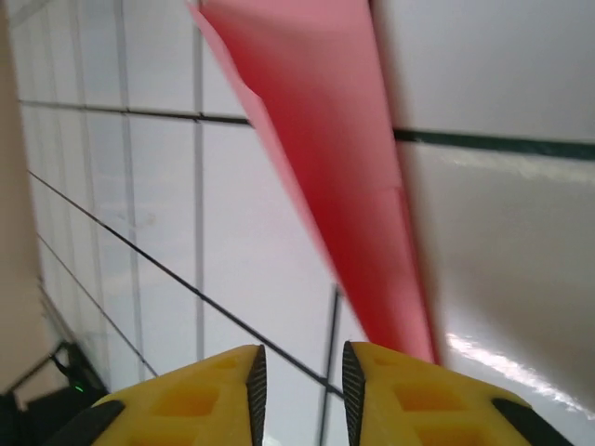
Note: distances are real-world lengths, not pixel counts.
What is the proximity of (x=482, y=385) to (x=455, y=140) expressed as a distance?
62 mm

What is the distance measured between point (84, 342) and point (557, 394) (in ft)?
1.695

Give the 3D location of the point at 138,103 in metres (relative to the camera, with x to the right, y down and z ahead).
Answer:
(-0.103, -0.081, 0.239)

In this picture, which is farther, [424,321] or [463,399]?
[424,321]

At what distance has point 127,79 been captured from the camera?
0.246 meters

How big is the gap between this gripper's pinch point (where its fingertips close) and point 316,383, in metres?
0.068

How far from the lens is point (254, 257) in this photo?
173 mm

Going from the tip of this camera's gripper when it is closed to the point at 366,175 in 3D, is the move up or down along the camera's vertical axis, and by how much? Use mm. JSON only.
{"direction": "up", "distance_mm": 51}

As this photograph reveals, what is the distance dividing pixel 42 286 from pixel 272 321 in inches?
25.13

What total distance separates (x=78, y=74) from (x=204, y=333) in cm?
25.8

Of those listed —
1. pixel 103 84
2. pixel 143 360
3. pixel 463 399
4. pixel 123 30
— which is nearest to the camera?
pixel 463 399

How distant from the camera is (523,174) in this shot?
3.48 inches

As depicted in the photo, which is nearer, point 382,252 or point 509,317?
point 509,317

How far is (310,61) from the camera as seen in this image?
0.426ft

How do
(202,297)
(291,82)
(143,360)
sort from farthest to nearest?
1. (143,360)
2. (202,297)
3. (291,82)

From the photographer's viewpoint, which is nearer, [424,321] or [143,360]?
[424,321]

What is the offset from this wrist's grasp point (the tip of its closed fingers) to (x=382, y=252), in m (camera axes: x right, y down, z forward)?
(0.026, -0.026, 0.027)

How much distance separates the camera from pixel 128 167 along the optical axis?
267 millimetres

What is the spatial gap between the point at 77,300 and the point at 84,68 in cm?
28.7

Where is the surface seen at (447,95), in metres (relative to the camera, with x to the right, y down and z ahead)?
(0.041, -0.036, 0.098)

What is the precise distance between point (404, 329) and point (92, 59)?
0.308m

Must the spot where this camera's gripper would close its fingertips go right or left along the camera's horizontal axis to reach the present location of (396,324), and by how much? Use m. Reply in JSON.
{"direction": "right", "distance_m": 0.031}

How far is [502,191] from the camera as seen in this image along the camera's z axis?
9.3cm

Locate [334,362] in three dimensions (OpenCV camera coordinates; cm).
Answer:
(1.5, 5.4, 14.5)

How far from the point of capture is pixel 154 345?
28.5 centimetres

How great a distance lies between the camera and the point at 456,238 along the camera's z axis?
4.04 inches

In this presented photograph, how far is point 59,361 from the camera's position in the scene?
504mm
